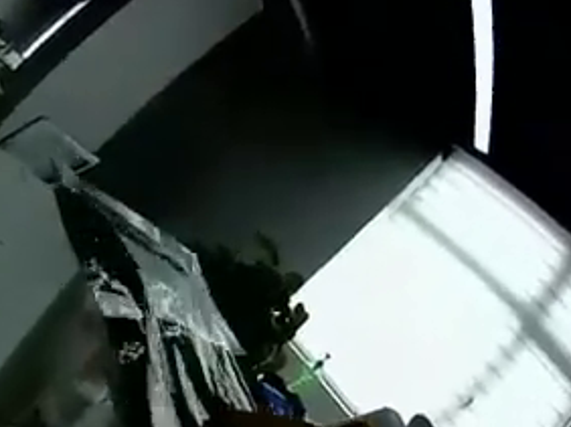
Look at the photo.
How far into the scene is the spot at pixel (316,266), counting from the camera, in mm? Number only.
2712
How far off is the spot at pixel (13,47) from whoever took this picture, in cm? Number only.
431.9
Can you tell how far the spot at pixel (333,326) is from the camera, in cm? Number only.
253.8
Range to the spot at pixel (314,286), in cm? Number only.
270.3
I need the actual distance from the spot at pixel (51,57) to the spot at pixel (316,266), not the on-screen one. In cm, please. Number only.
228.4
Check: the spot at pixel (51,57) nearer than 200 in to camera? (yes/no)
yes
